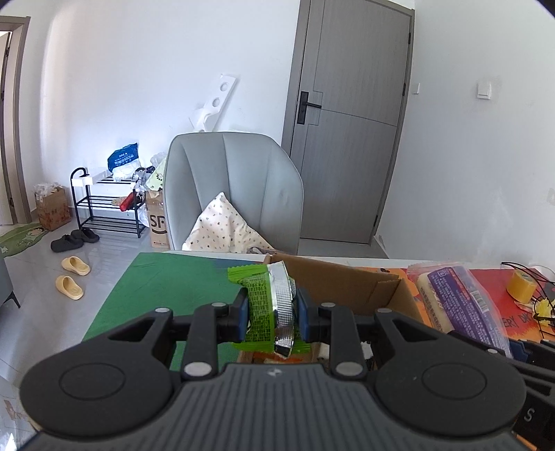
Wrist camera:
Where along the depth axis is pixel [364, 206], counting from the camera? In meters, please.

Around 1.89m.

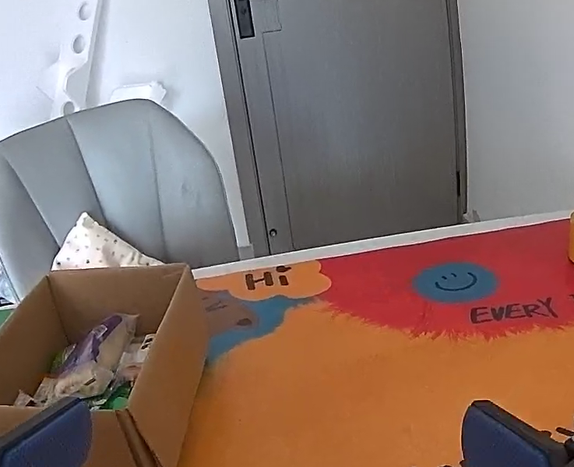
Where along the depth axis is pixel [222, 2], counting from the camera? In meters, please.

Around 1.84m.

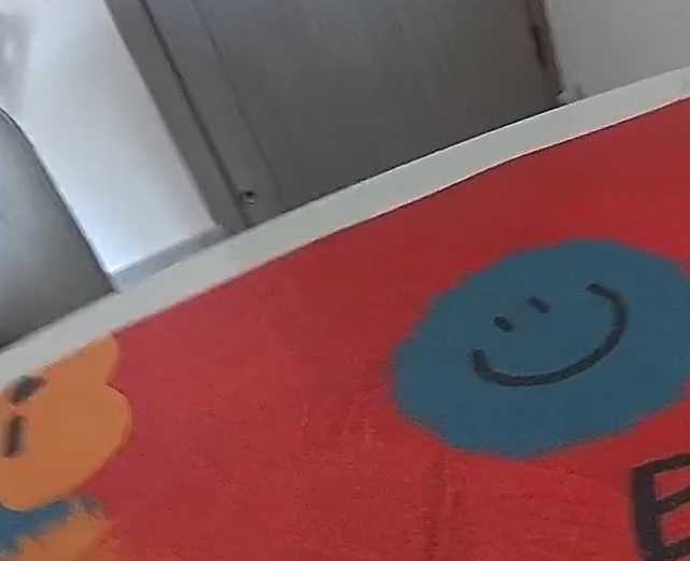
Where along the depth axis is pixel [30, 110], counting from the camera? In meters, please.

Around 1.58m.

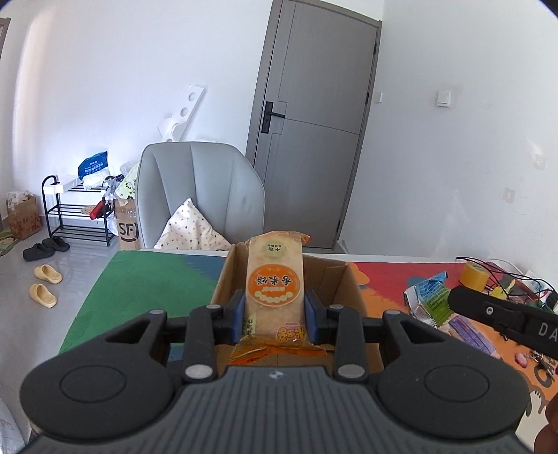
Where along the depth axis is pixel [302, 155], counting from the camera? In meters, please.

Around 1.82m.

